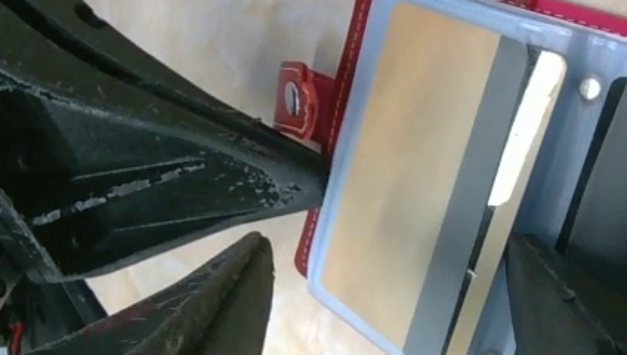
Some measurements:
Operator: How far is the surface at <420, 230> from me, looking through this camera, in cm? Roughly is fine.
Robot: 16 cm, roughly.
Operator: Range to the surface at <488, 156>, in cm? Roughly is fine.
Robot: I'd estimate 15 cm.
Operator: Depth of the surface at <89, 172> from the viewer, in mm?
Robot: Somewhere near 188 mm.
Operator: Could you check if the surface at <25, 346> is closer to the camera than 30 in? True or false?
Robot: True
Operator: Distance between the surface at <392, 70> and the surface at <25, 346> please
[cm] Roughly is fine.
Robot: My estimate is 32 cm.
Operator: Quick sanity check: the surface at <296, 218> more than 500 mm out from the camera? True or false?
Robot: False
